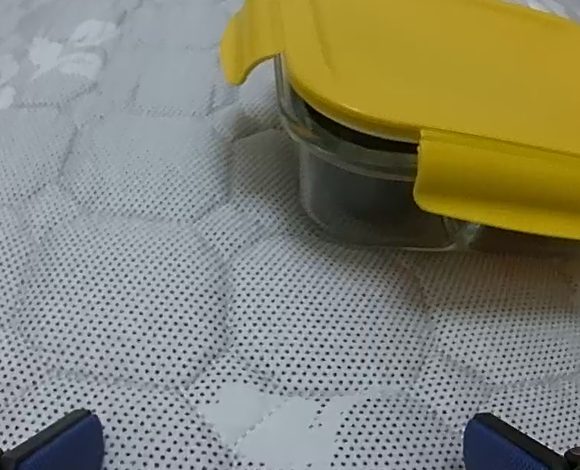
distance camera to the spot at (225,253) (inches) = 8.2
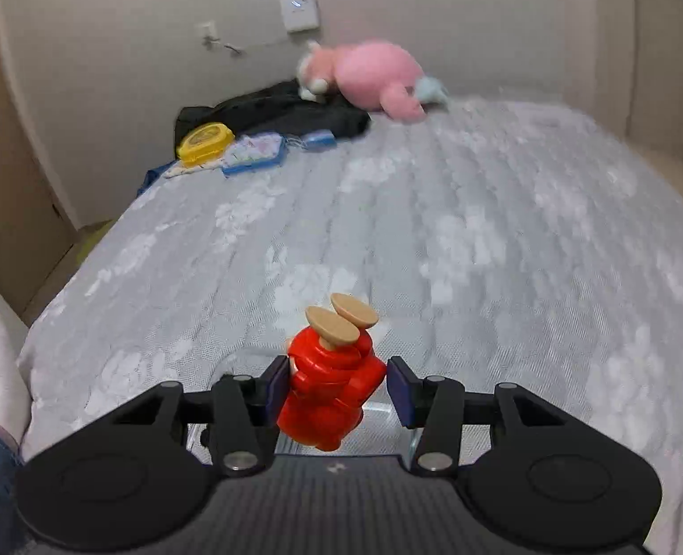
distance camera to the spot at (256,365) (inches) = 13.8
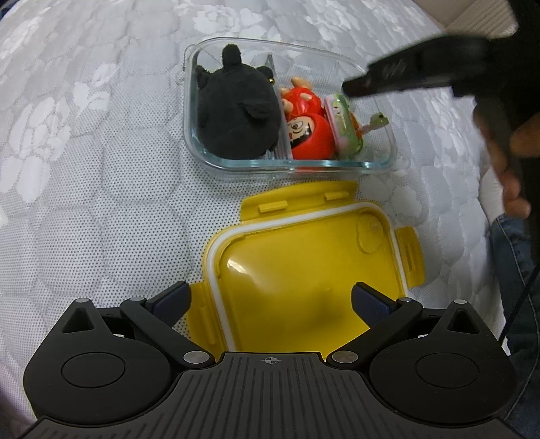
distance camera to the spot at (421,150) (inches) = 12.0
